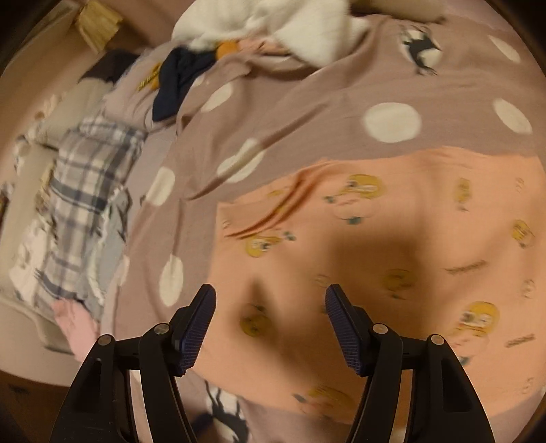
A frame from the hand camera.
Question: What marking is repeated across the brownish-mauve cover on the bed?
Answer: It has large pale polka dots.

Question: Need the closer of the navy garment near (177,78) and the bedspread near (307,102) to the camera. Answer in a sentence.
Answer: The bedspread is closest.

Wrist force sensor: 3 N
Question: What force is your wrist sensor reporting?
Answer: My wrist sensor is reporting 3 N.

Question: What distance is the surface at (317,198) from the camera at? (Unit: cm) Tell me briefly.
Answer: Close to 16.5 centimeters.

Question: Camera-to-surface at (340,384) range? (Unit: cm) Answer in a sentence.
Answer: I'd estimate 10.5 centimeters.

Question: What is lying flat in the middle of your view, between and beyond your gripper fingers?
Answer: It is a peach-coloured piece of cloth with printed figures on it.

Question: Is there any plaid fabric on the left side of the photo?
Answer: Yes, there is a plaid fabric on the left.

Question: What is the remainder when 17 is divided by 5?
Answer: The remainder is 2.

